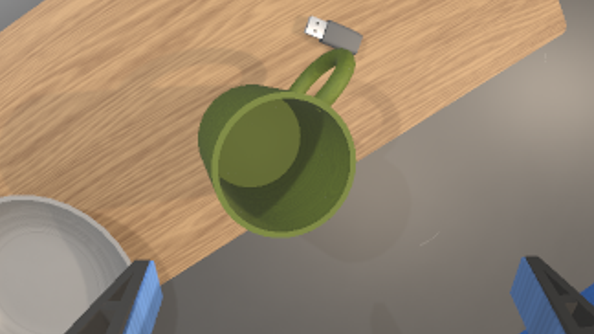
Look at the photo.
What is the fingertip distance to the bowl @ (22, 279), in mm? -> roughly 257 millimetres
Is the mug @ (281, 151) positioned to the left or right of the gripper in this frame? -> left
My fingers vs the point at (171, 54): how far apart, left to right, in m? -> 0.093 metres to the left
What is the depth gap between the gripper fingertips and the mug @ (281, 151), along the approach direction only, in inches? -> roughly 7.3 inches
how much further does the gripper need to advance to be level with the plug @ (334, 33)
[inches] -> roughly 8.3 inches
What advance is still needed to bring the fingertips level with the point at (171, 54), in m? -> roughly 0.187 metres
